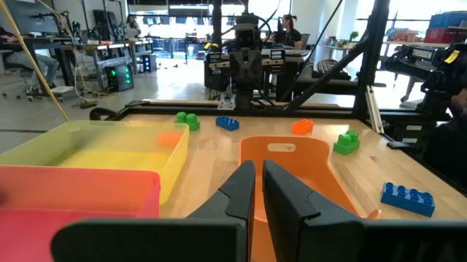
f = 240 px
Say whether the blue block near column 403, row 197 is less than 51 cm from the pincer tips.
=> Yes.
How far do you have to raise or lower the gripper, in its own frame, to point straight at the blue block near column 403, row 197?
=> Down by 15.3 cm.
